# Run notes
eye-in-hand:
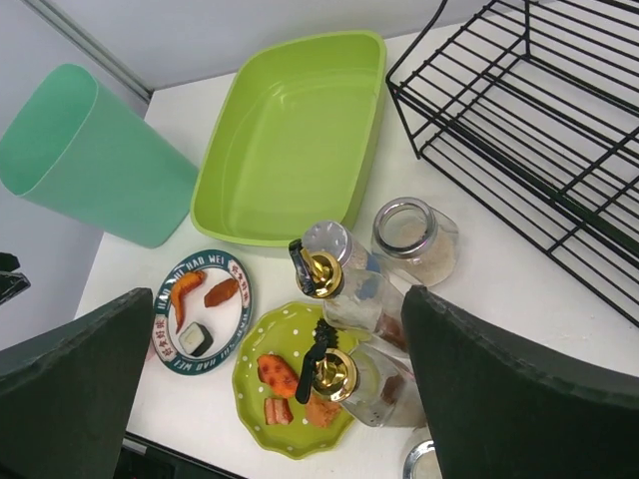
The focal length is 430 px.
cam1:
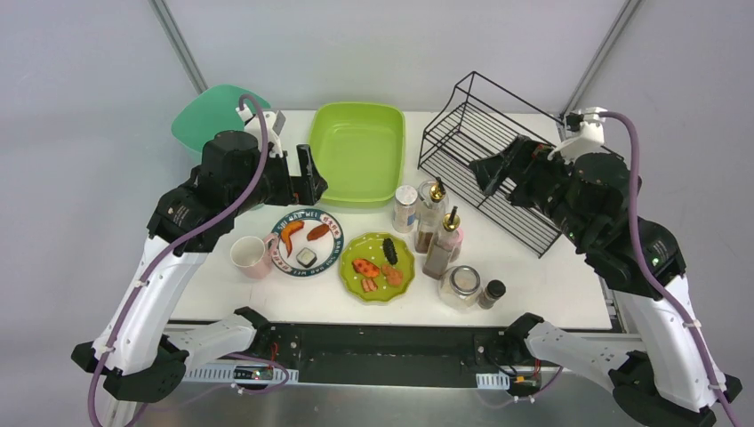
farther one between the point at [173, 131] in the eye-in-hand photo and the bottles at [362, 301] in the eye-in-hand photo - the point at [173, 131] in the eye-in-hand photo
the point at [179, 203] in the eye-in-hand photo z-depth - 74.9 centimetres
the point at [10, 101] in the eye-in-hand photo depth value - 74.7 centimetres
